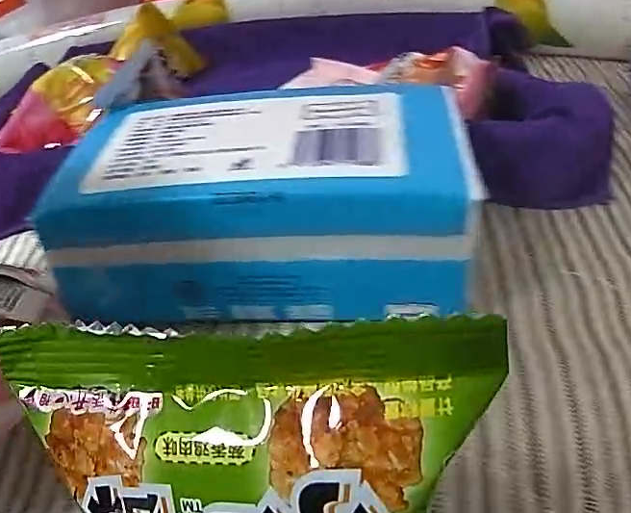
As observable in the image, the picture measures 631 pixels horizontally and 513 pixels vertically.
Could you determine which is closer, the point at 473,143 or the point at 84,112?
the point at 473,143

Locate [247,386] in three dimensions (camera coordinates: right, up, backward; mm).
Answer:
(-8, -16, -73)

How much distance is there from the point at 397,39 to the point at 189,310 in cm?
28.9

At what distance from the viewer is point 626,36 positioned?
404 millimetres

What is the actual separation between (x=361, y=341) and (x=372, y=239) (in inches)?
4.64

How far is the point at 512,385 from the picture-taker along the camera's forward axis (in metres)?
0.184

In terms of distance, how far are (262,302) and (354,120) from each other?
7.4 cm

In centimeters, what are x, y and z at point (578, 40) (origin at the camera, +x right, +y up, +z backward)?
(20.8, 17.3, -41.4)

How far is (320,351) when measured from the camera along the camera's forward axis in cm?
7.3

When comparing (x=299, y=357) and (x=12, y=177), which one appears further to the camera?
(x=12, y=177)

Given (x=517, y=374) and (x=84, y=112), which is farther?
(x=84, y=112)

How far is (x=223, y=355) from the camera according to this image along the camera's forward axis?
75mm

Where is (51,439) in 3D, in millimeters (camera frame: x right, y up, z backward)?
(-38, -26, -76)

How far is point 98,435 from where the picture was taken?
74 millimetres

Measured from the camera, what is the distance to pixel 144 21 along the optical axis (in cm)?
38.6

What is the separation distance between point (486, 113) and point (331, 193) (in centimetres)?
12.6

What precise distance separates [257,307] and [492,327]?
145mm

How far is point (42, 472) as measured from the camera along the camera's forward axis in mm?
170

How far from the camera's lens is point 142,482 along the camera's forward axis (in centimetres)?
7.2

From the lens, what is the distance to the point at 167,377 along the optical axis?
75 mm

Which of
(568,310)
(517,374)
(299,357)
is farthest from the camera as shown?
(568,310)

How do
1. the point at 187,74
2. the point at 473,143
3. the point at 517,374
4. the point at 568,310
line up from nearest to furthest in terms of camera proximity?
the point at 517,374 → the point at 568,310 → the point at 473,143 → the point at 187,74

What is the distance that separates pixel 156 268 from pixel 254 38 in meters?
0.283
